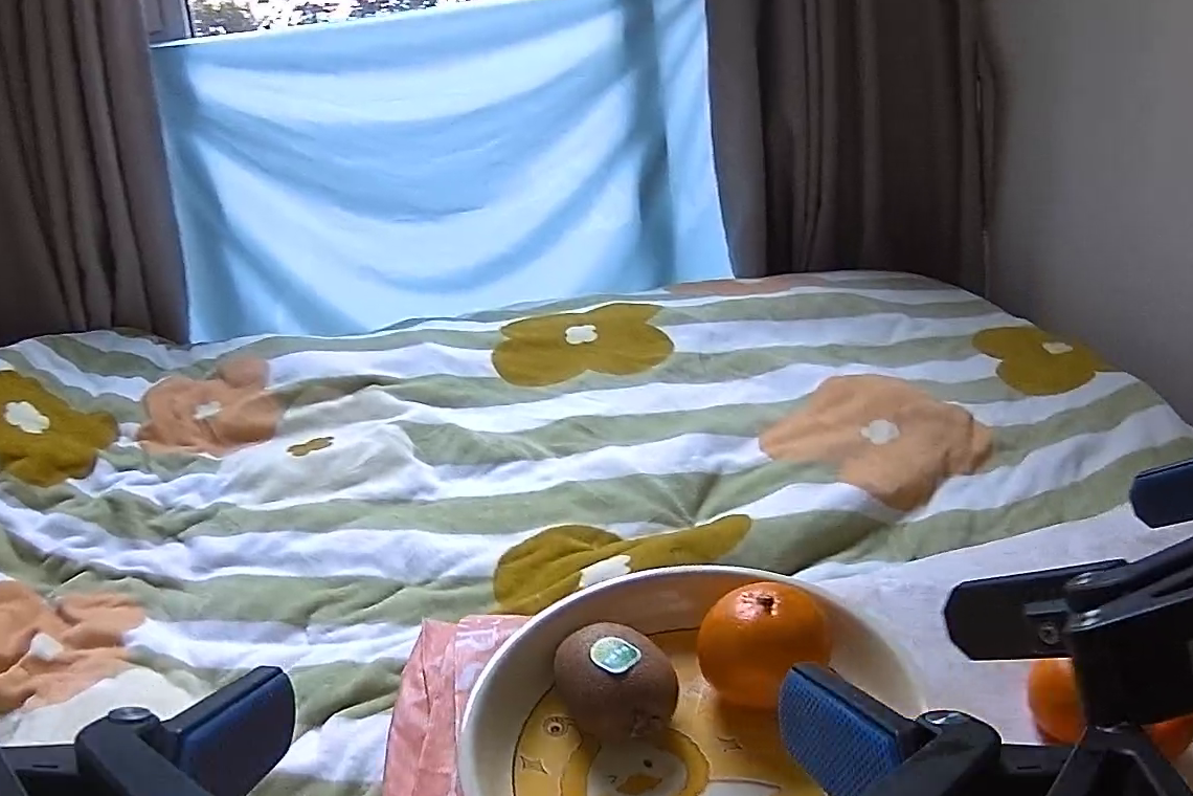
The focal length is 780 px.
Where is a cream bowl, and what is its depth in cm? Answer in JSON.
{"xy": [495, 691], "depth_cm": 34.0}
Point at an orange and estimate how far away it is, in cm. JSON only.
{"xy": [764, 644], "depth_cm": 31.9}
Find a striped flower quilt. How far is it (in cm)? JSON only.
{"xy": [364, 448], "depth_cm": 97.6}
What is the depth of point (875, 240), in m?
1.437
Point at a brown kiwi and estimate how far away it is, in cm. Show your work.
Location: (615, 681)
Edges: (554, 681), (679, 686)
Span in the image = √((679 - 554)² + (686 - 681)²) = 125 px
Real span ≈ 5.5 cm
Depth = focal length · real span / span in the image = 780 · 5.5 / 125 = 34.3 cm
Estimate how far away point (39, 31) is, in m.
1.015
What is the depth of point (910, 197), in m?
1.388
